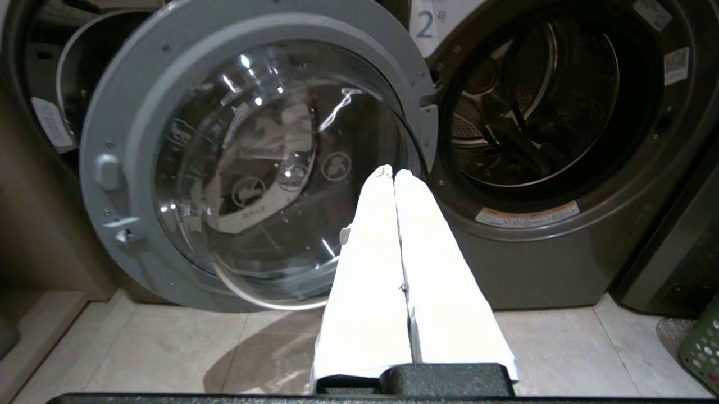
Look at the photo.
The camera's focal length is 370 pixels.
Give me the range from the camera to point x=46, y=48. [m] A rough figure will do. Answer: 0.63 m
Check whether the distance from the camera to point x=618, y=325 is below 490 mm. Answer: no
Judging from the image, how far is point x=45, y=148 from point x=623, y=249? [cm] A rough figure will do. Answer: 135 cm
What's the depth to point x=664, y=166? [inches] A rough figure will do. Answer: 30 in
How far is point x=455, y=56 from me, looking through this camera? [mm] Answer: 641 mm
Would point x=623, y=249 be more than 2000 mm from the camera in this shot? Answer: no
